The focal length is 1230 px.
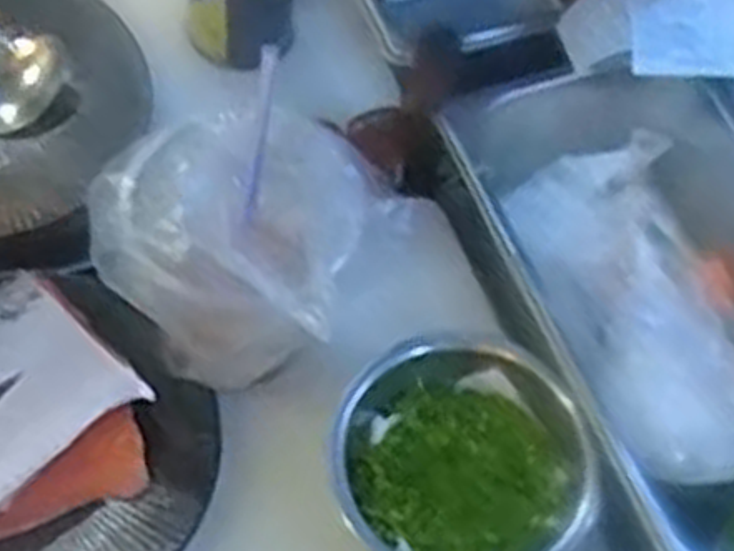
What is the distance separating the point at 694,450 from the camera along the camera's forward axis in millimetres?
653

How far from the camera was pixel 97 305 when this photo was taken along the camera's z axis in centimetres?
66.5

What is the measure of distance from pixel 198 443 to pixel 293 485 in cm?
5.4

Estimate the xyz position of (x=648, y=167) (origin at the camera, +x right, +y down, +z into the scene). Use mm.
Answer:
(178, -68, 776)

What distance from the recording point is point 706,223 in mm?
801

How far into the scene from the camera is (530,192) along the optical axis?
2.462 ft

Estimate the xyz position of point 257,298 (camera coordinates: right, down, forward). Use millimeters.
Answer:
(-50, 11, 569)

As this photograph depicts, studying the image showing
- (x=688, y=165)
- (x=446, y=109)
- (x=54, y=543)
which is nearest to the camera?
(x=54, y=543)

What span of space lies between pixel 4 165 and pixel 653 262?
39.0cm

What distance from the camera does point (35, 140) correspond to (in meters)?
0.750

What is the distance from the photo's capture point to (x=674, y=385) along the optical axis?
0.654 m

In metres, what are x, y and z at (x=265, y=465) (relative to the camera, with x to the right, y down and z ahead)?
(-0.053, 0.100, 0.647)

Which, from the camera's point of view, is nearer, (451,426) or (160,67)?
(451,426)

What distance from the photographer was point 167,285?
573 mm

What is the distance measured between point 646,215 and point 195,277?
0.338 meters

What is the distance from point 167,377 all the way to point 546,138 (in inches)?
10.75

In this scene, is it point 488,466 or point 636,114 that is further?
point 636,114

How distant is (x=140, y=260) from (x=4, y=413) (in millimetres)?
117

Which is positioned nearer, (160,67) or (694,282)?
(694,282)

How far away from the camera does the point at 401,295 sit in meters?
0.701

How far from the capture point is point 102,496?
2.091 feet

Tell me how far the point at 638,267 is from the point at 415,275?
13.6cm

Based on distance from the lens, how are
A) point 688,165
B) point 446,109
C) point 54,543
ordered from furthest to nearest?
point 688,165
point 446,109
point 54,543
